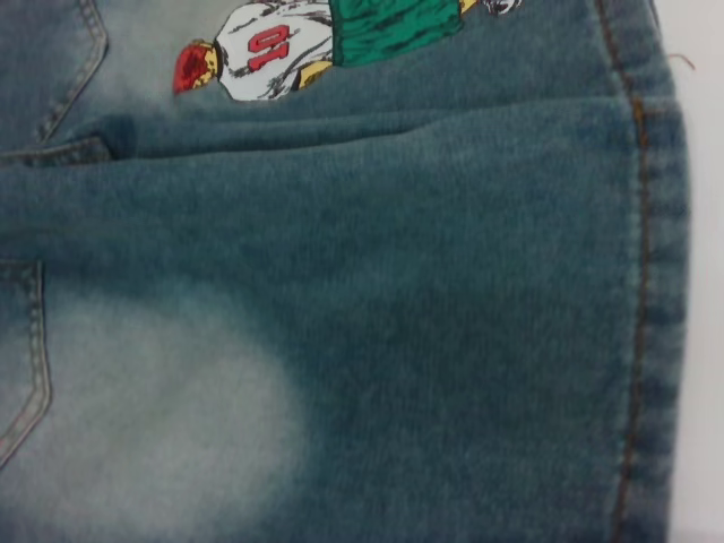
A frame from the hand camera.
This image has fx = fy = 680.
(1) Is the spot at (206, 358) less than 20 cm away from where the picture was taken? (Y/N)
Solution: N.
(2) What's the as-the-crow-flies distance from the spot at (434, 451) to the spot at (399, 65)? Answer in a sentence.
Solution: I get 15.4 cm.
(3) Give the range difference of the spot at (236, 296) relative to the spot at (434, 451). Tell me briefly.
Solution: 4.6 cm.
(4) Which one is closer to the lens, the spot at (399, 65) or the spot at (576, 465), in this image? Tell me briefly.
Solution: Looks like the spot at (576, 465).
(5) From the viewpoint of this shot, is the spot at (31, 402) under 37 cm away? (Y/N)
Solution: Y.
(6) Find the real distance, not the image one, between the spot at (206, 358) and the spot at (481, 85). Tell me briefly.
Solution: Roughly 14.9 cm in a straight line.
